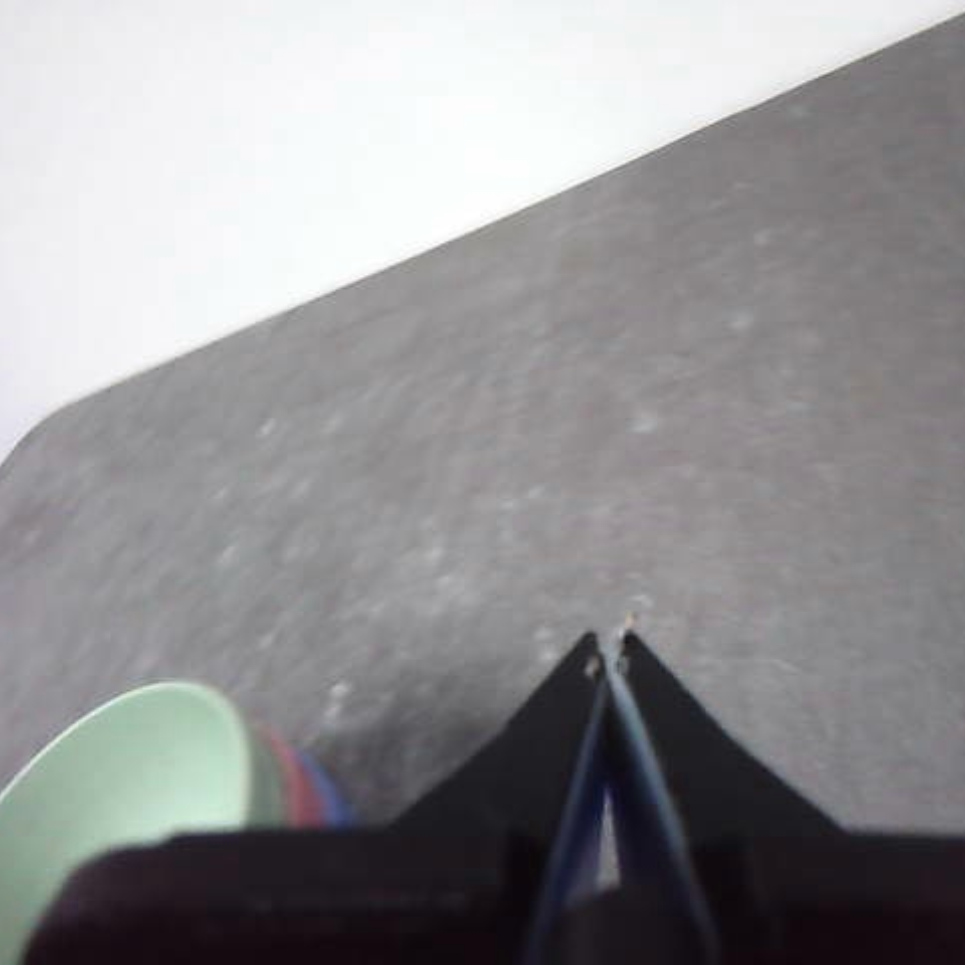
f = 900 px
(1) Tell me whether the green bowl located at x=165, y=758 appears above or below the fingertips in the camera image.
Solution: The green bowl located at x=165, y=758 appears below the fingertips in the camera image.
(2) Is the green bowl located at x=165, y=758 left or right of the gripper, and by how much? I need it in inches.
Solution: Roughly 6.7 in to the left for the green bowl located at x=165, y=758.
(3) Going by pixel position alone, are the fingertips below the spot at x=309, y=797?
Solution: No.
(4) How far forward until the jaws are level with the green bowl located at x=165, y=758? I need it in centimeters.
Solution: About 17.4 cm, forward only.
